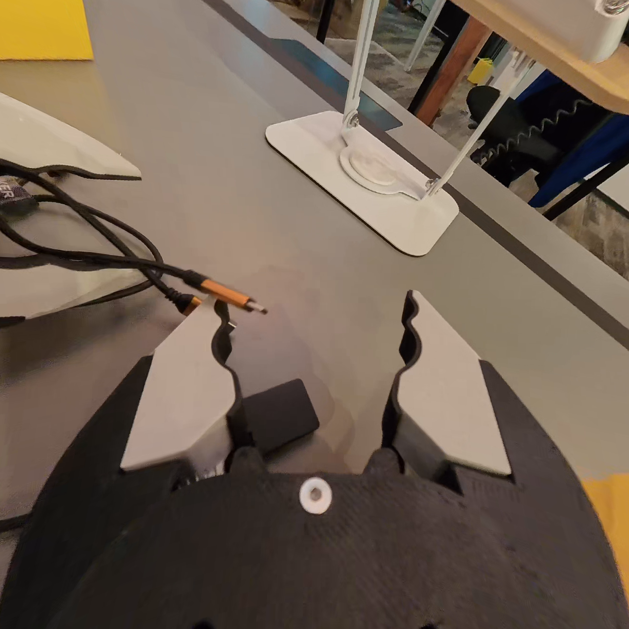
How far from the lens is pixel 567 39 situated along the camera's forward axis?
0.155 meters

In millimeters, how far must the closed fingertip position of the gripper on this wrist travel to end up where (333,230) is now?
121

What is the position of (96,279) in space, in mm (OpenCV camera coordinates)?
(-106, -17, 128)

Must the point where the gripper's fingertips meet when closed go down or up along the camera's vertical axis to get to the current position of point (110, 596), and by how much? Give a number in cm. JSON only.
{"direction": "down", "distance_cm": 5.6}

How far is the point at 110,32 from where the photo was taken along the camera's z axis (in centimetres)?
29.2

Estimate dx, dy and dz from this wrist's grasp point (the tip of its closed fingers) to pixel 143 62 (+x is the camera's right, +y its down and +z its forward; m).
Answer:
(-0.185, -0.258, 0.132)

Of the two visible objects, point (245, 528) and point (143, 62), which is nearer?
point (245, 528)

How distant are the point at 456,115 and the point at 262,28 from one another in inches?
135.10

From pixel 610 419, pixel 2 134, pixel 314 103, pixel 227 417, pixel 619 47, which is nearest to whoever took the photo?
pixel 227 417

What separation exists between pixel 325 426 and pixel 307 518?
11.9cm

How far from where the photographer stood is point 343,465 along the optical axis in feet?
0.503

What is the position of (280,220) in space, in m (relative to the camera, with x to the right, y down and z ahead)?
(-0.030, -0.084, 0.236)

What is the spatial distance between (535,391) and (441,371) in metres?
0.224

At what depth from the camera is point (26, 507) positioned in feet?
0.350

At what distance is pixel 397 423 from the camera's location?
70 mm

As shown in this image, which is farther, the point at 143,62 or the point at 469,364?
the point at 143,62

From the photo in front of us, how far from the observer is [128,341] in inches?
5.85

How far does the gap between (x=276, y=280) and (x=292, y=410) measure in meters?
0.098

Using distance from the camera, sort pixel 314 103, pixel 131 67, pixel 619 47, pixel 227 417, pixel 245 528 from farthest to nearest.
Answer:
pixel 314 103 > pixel 131 67 > pixel 619 47 > pixel 227 417 > pixel 245 528

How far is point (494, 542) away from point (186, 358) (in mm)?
86

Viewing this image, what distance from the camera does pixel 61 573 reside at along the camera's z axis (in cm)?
4.3

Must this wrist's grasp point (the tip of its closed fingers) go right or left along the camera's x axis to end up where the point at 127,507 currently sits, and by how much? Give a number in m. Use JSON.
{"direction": "left", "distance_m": 0.037}

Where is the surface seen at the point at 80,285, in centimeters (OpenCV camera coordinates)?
(-11.0, -1.3, 12.4)

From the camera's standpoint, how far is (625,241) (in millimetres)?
2706

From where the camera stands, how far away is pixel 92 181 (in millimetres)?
191

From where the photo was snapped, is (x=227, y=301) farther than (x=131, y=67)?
No

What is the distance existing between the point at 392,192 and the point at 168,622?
1.132 feet
